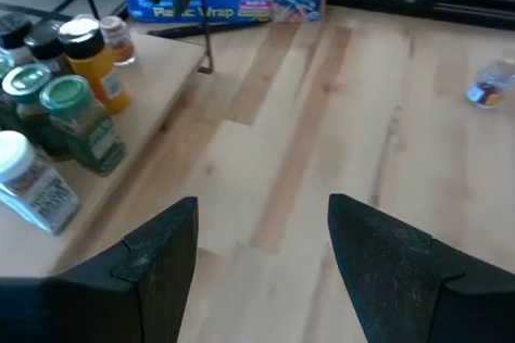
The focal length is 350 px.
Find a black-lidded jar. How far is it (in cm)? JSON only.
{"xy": [42, 42], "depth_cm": 37.6}
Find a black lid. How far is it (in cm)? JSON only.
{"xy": [11, 27], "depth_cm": 39.0}
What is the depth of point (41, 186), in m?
0.307
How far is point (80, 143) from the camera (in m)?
0.344
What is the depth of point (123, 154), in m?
0.401
